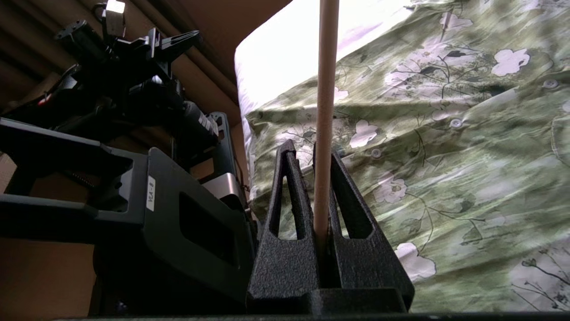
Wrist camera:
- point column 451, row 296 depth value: 10.8 inches
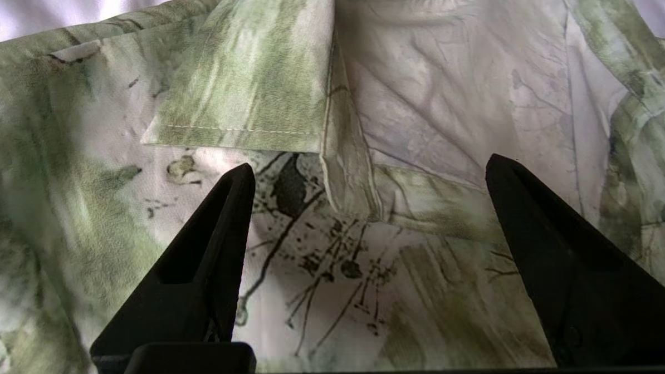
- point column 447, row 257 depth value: 6.4 inches
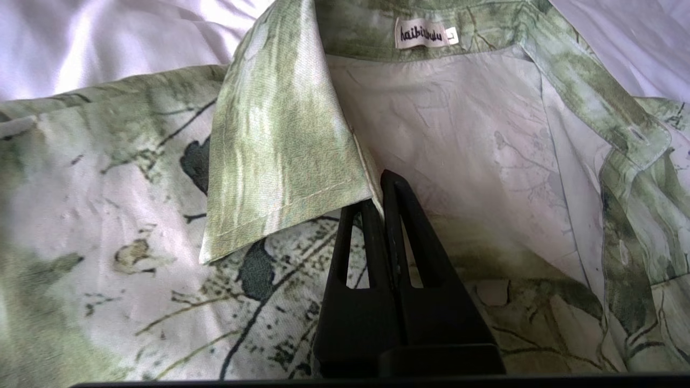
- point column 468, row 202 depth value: 7.0 inches
